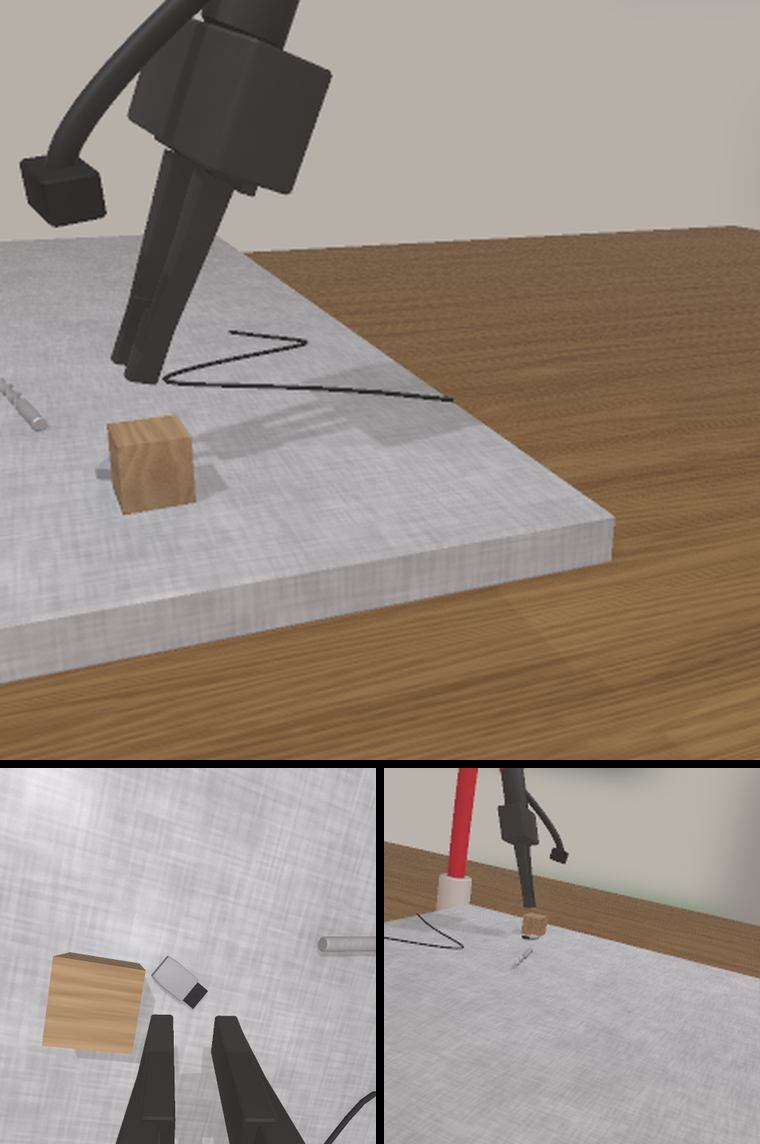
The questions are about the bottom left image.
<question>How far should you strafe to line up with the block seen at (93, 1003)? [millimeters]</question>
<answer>left: 42 millimeters</answer>
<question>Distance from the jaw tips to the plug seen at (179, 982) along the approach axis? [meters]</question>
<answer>0.055 meters</answer>
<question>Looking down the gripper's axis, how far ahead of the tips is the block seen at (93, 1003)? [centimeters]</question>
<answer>1.7 centimeters</answer>
